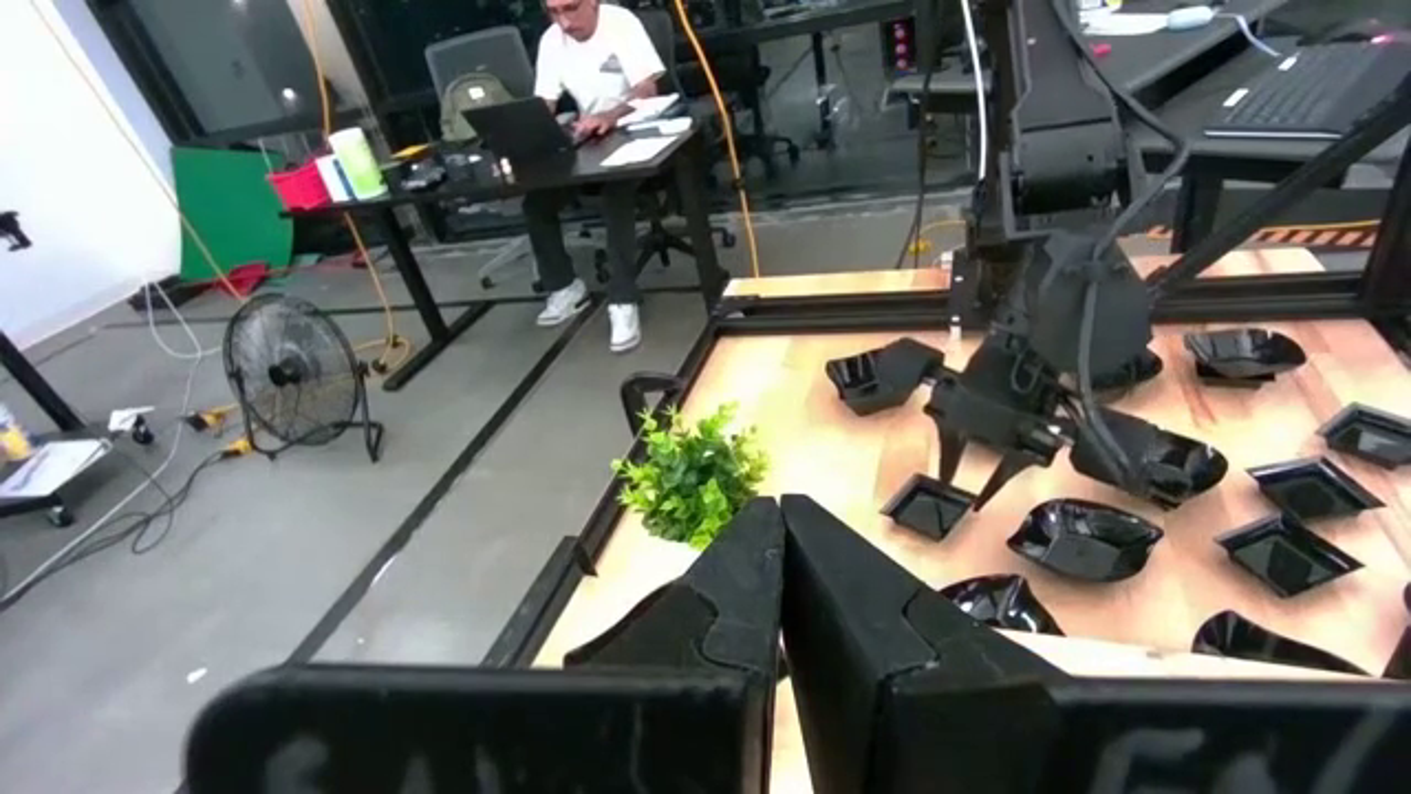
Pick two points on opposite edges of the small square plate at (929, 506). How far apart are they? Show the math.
Real size ≈ 5.5 cm
Opposite edges: (897, 491), (957, 519)
Apparent size = √((957 - 897)² + (519 - 491)²) = 66 px
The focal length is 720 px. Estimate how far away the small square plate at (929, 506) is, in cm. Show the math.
Depth = focal length · real size / apparent size = 720 · 5.5 / 66 = 60.0 cm
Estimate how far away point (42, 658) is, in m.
1.777
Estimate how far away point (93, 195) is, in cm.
348.8
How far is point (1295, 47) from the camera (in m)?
1.100
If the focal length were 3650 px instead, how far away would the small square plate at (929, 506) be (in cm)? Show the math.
Depth = focal length · real size / apparent size = 3650 · 5.5 / 66 = 304.2 cm
